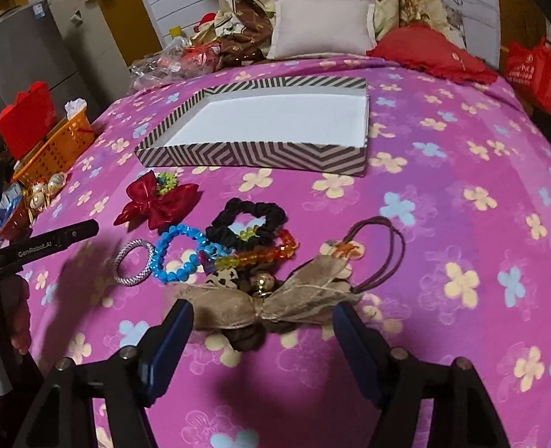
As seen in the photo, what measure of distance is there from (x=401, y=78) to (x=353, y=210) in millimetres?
439

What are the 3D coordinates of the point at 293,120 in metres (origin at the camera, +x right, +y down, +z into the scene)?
(0.028, -0.153, 0.334)

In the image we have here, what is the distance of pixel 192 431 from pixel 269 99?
473 millimetres

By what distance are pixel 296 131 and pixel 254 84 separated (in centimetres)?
18.2

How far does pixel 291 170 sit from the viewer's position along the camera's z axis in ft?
0.858

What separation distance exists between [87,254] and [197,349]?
222 mm

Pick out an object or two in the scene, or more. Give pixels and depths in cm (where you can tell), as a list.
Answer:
- red cushion (429, 57)
- blue bead bracelet (162, 247)
- black scrunchie (227, 211): 22.4 cm
- brown gauze bow (223, 305): 12.5 cm
- red bow (162, 203): 25.0 cm
- open striped box (252, 153): 25.8 cm

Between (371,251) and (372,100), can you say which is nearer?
(371,251)

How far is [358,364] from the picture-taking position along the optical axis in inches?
3.05

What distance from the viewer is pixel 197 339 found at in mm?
160

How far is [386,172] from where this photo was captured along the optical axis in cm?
23.5

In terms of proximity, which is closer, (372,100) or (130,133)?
(372,100)

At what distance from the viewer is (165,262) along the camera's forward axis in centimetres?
21.4

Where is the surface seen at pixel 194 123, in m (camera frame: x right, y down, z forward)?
(-0.146, -0.189, 0.404)

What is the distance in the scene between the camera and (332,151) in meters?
0.222

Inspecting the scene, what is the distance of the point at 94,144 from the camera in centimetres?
56.0

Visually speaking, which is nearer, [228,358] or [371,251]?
[228,358]

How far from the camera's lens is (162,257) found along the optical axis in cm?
21.6
